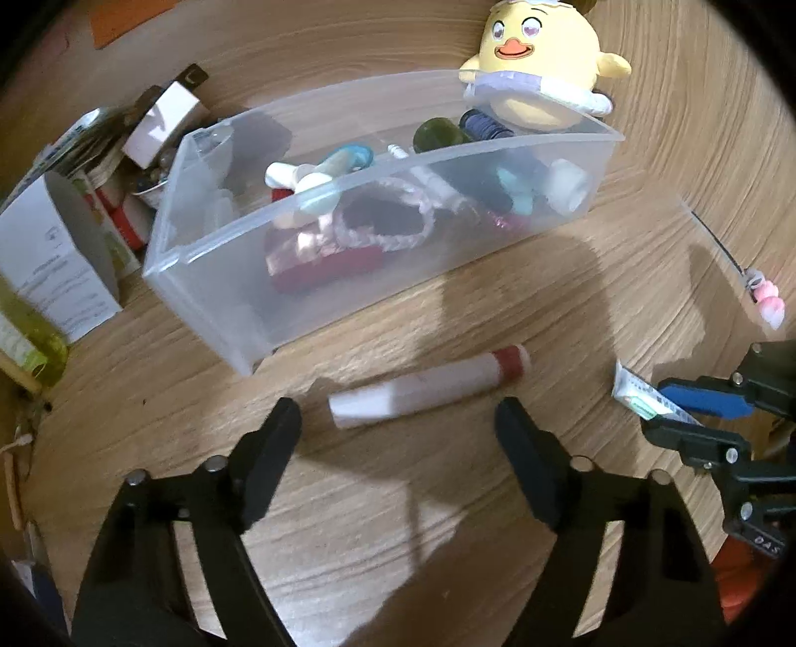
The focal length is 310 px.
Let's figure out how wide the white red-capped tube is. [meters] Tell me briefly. The white red-capped tube: about 0.015 meters.
